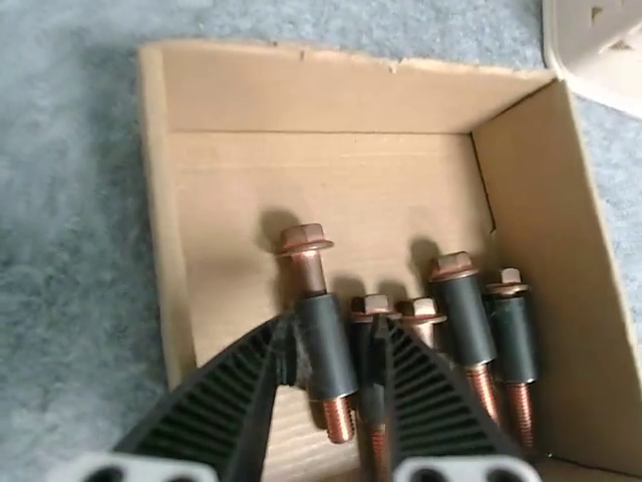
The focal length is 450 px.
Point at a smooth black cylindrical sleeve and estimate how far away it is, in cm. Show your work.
Position in the image: (322, 328)
Edge pixels: (317, 296), (334, 397)
Span in the image = √((334 − 317)² + (397 − 296)²) = 102 px
Real span ≈ 3.3 cm
Depth = focal length × real span / span in the image = 450 × 3.3 / 102 = 14.6 cm
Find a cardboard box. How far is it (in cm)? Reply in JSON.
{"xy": [415, 156], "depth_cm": 20.5}
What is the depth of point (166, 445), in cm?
7.9
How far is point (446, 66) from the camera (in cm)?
15.4
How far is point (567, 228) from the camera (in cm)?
17.7
